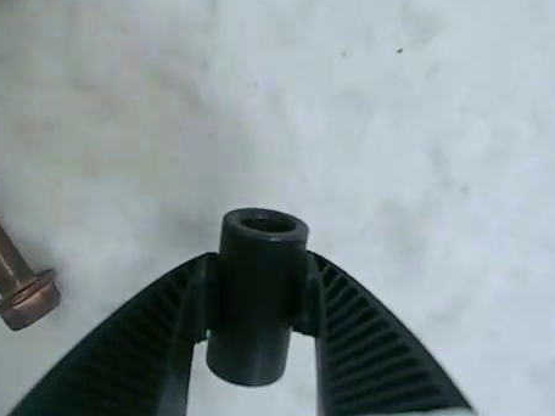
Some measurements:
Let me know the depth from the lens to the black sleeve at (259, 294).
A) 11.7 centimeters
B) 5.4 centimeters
A) 11.7 centimeters
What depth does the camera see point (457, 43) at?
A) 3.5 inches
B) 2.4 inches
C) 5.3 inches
C) 5.3 inches
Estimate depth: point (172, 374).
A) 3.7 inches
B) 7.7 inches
A) 3.7 inches
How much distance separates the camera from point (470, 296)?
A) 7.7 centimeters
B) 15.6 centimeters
B) 15.6 centimeters
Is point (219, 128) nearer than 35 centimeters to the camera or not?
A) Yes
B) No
A) Yes
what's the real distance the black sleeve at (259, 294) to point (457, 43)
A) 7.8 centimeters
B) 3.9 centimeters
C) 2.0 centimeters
A) 7.8 centimeters
